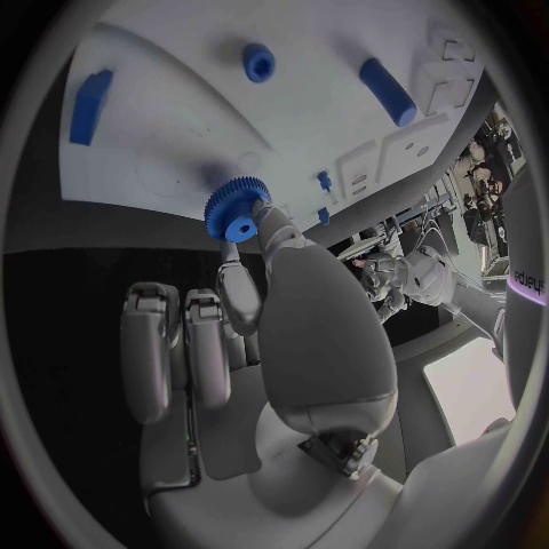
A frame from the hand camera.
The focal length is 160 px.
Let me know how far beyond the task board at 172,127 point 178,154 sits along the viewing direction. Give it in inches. 0.8
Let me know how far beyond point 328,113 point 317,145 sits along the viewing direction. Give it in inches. 1.4
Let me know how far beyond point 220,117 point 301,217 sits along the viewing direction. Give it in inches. 8.1
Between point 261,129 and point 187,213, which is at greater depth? point 187,213
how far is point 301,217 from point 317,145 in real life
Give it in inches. 6.3
